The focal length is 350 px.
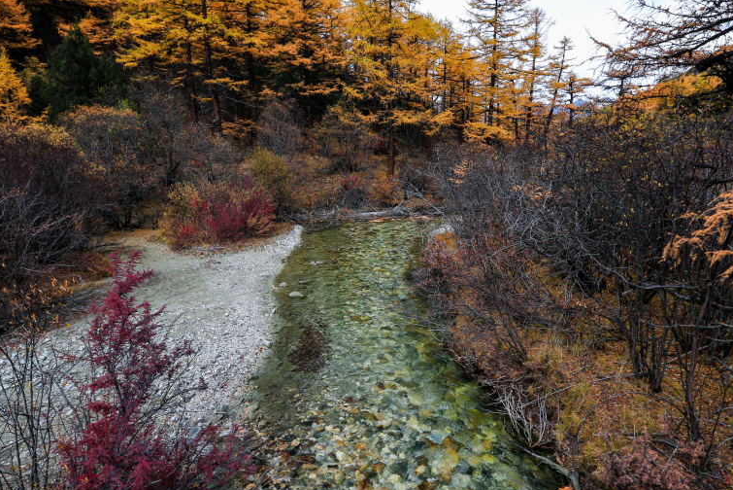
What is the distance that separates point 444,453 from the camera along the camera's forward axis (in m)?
4.28

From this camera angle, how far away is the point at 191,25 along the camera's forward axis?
18.0 m

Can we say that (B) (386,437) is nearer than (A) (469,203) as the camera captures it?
Yes

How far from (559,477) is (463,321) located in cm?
304

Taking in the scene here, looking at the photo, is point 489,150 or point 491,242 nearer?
point 491,242

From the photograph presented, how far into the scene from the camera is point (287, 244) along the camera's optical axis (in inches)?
500

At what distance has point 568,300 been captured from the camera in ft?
16.4

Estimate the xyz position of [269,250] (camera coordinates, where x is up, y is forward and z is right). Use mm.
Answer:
(-169, 11959, -3311)

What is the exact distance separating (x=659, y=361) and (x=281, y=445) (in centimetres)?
460

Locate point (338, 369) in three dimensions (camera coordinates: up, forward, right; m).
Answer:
(-2.10, 5.90, -0.47)

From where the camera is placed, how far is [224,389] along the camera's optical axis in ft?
17.5

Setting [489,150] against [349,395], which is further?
[489,150]

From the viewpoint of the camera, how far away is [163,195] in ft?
44.2

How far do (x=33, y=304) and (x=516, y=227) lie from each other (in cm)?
839

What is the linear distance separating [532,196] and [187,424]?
19.1ft

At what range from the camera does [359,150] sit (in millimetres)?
21052

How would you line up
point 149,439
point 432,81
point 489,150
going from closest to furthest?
1. point 149,439
2. point 489,150
3. point 432,81

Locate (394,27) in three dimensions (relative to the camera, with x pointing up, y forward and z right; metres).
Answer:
(11.90, 18.97, 1.57)

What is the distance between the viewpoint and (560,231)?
15.6 feet

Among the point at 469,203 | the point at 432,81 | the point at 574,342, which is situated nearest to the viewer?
the point at 574,342

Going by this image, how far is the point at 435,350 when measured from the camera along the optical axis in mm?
6468

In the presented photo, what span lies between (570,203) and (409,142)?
20304 mm

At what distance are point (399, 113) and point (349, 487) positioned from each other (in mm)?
19236
